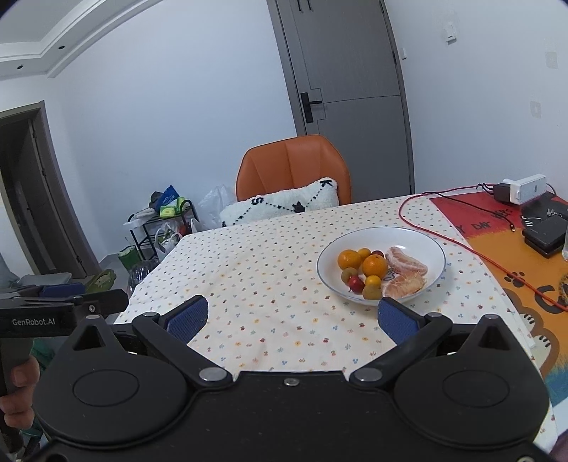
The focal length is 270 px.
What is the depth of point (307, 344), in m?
0.328
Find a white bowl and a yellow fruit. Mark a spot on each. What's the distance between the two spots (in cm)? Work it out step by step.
White bowl: pixel (419, 246), depth ≈ 43.0 cm
Yellow fruit: pixel (348, 258), depth ≈ 42.7 cm
Difference across the image ≈ 13.4 cm
Depth difference = 43.0 − 42.7 = 0.3 cm
Total distance = √(difference across the image² + depth difference²) = √(13.4² + 0.3²) = 13.4 cm
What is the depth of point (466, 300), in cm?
31.8
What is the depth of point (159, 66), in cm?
168.0
